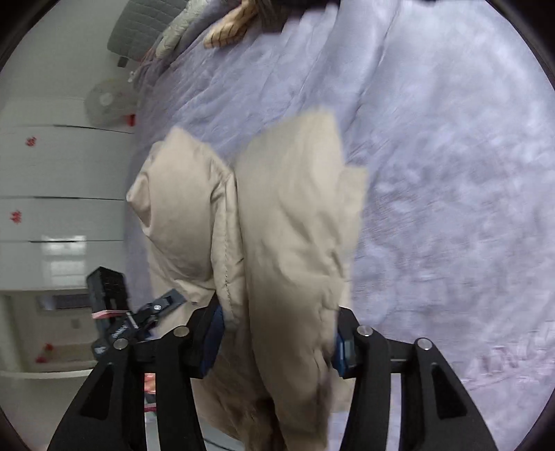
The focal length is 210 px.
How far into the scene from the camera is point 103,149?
1.25 metres

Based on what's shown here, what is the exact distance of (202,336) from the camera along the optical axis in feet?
0.24

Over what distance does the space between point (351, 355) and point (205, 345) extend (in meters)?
0.06

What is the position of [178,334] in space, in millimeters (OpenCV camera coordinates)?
(-38, 39, 71)

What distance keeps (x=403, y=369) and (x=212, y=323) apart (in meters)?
0.08

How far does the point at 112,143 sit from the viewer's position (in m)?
1.32

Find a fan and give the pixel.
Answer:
(103, 103)

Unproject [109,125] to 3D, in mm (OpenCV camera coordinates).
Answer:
(-1442, -952, 1259)

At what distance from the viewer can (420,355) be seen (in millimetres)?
56

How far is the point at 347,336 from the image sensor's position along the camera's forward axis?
7.4cm

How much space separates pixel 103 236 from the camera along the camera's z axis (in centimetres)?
130.1

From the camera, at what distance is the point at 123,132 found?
1408mm

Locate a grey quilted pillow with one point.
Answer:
(145, 24)

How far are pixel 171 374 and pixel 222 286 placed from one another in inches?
2.08

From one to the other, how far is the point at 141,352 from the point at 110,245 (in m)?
1.83

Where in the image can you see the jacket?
(287, 226)

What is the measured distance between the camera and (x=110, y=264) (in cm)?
135.4
